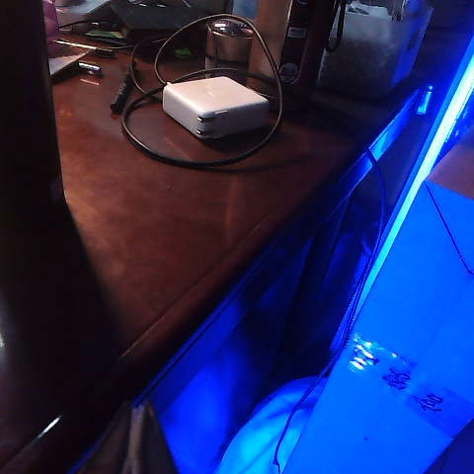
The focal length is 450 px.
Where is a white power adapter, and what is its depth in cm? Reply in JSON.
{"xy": [214, 108], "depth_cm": 40.8}
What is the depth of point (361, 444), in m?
0.44
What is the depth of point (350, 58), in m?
0.52
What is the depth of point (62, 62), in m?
0.53
